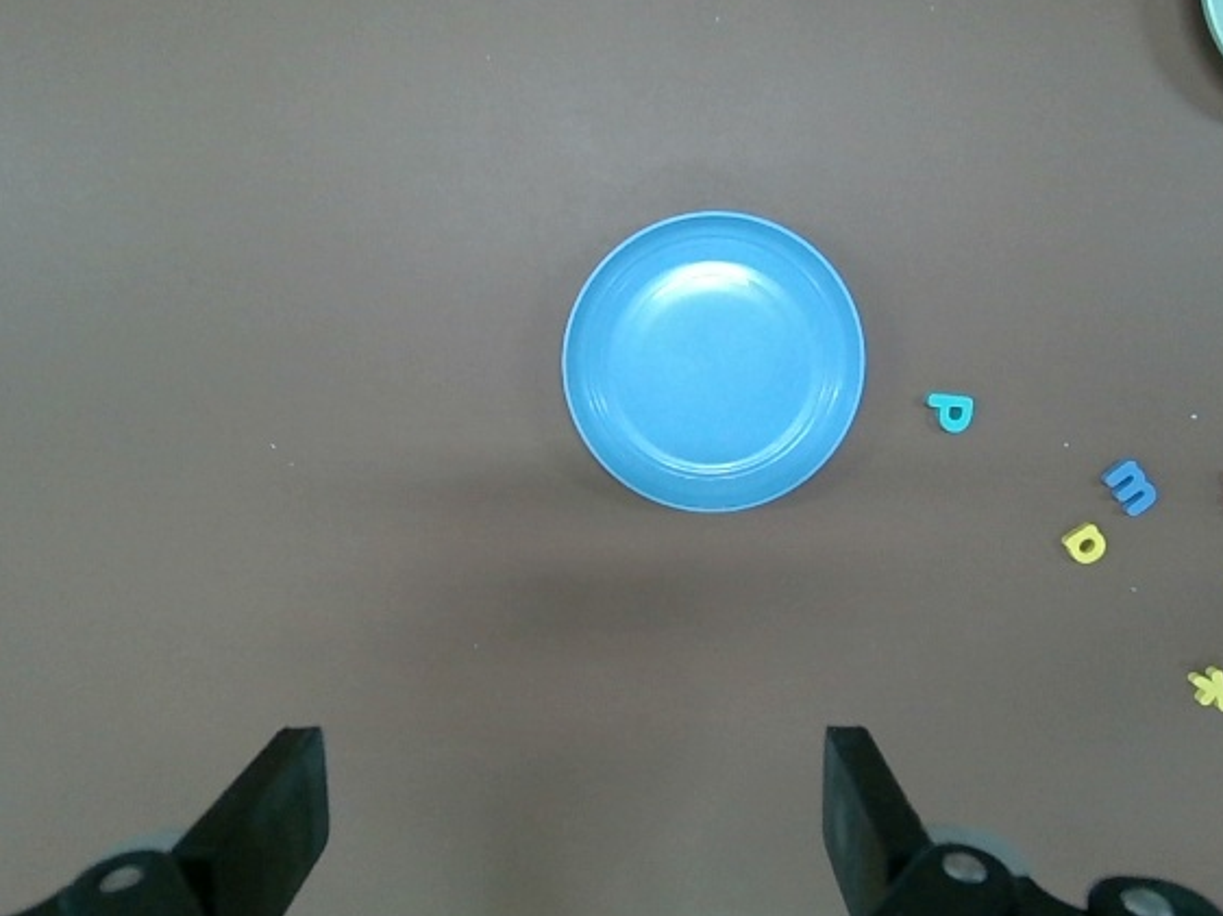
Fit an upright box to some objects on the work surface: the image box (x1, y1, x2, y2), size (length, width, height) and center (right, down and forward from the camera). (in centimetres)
1. blue plate: [564, 211, 866, 511], [19.1, 19.1, 2.1], [6.7, -6.3, 56.0] cm

